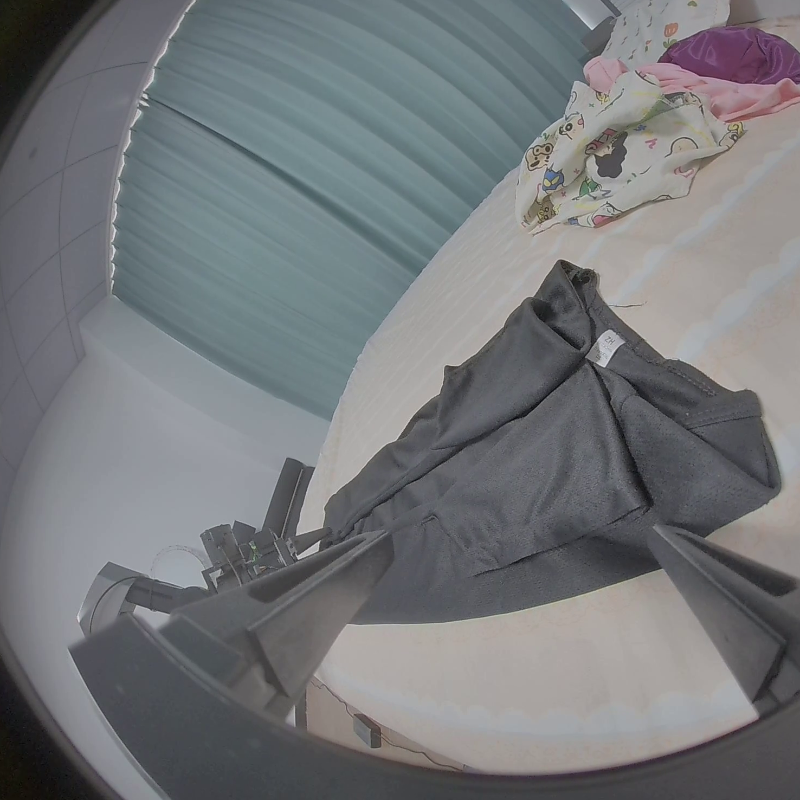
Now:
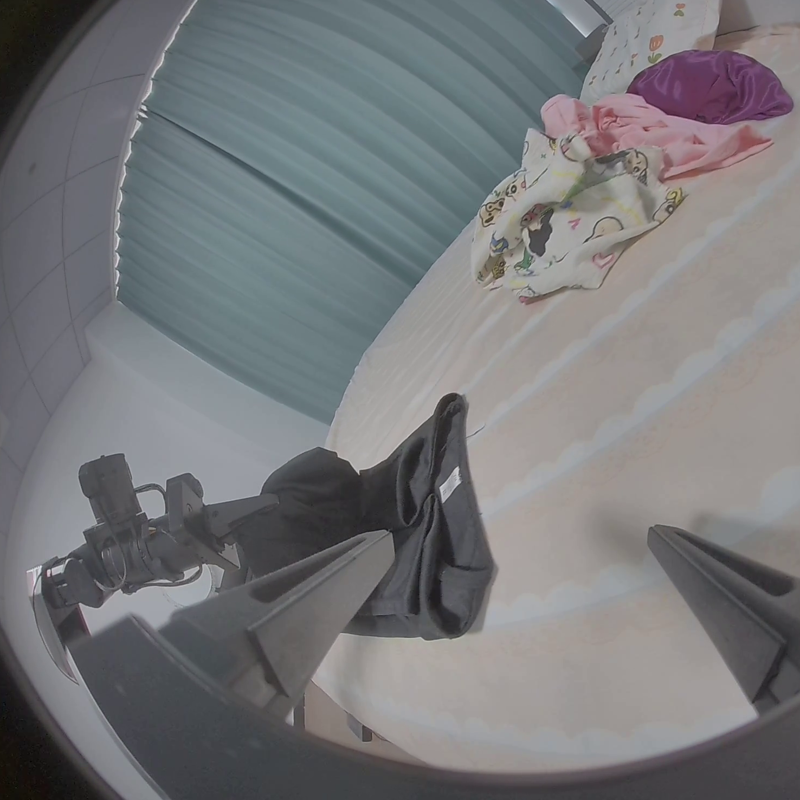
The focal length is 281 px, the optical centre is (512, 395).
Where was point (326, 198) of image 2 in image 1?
[330, 185]
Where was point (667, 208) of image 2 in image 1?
[732, 137]
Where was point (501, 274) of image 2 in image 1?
[549, 216]
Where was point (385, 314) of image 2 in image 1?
[388, 306]
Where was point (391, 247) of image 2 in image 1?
[395, 236]
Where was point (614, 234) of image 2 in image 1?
[692, 151]
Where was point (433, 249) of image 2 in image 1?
[438, 237]
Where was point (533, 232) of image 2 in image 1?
[602, 157]
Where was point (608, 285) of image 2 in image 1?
[696, 192]
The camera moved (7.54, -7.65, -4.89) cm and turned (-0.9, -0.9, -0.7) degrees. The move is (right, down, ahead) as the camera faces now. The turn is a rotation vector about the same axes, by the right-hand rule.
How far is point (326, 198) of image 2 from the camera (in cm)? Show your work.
Same point in image 1: (330, 185)
Lens distortion: too large to triangulate
Estimated depth ≈ 115.5 cm
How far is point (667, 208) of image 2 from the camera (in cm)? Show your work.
Same point in image 1: (732, 137)
Lens distortion: too large to triangulate
Estimated depth ≈ 20.0 cm
